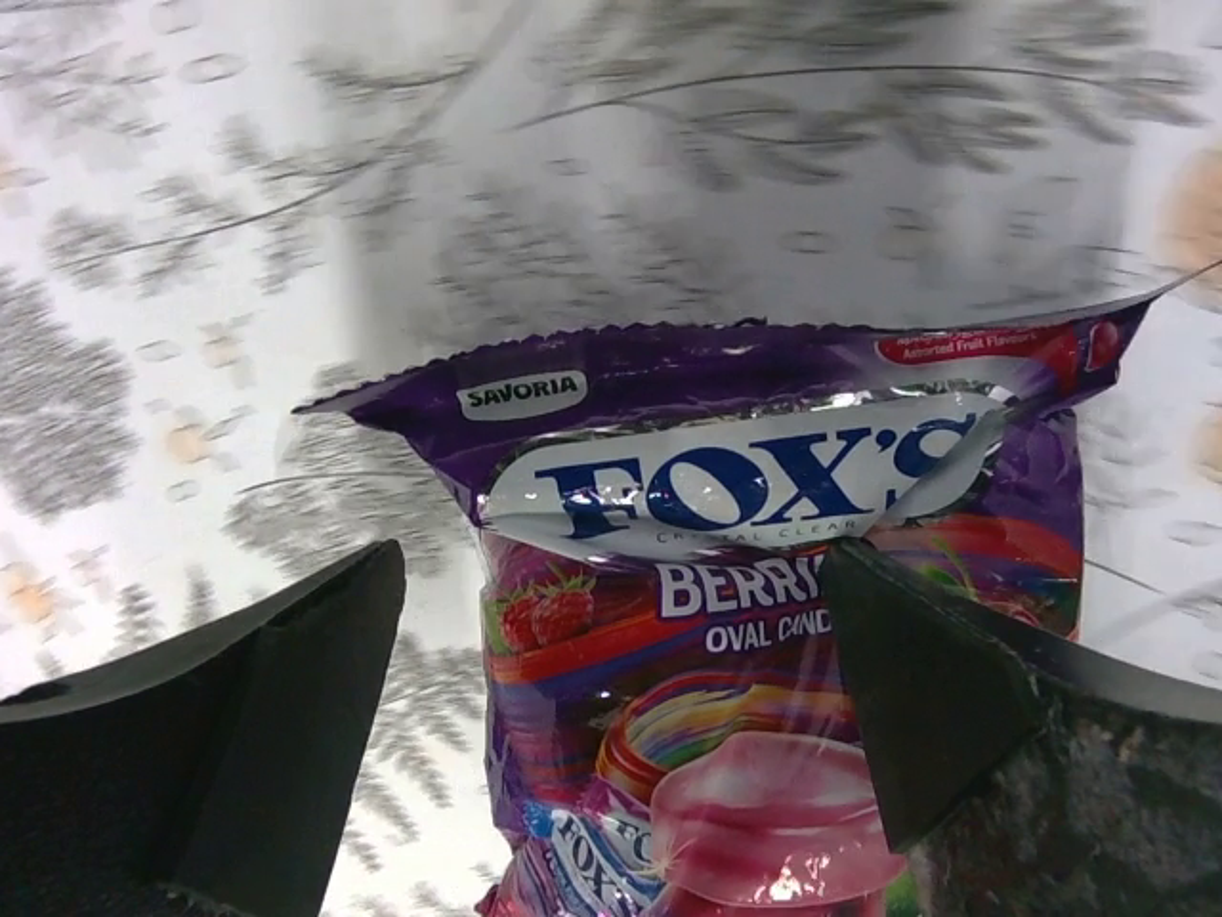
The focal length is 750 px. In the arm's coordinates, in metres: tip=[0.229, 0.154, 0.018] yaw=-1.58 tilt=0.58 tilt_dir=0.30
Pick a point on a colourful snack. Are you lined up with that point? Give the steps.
Colourful snack: at (659, 478)
Spot straight below the gripper: (614, 560)
Error right in the picture ≈ 0.011 m
Error up in the picture ≈ 0.023 m
Picture right, in the arm's axes = (cos(yaw), sin(yaw)) = (cos(-1.58), sin(-1.58)) = (-0.009, -1.000)
Picture up, in the arm's axes = (-sin(yaw), cos(yaw)) = (1.000, -0.009)
Move = error right × picture right + error up × picture up = 0.011 × (-0.009, -1.000) + 0.023 × (1.000, -0.009) = (0.023, -0.011) m
Goal = tip + move = (0.229, 0.154) + (0.023, -0.011) = (0.252, 0.143) m
Length of the move = √(0.023² + (-0.011)²) = 0.025 m
Lined up (within 0.02 m)? 0.025 ≥ 0.02, so no
